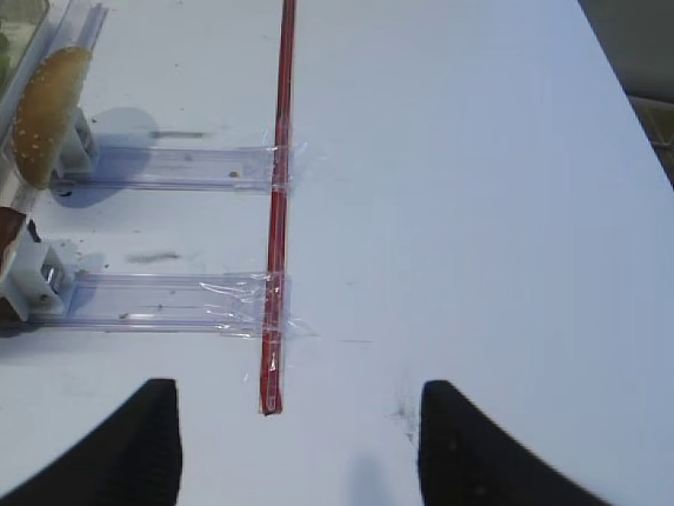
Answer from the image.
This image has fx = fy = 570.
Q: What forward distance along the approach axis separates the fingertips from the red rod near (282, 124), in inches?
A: 13.4 in
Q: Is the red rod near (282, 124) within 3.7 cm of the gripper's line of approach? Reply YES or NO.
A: YES
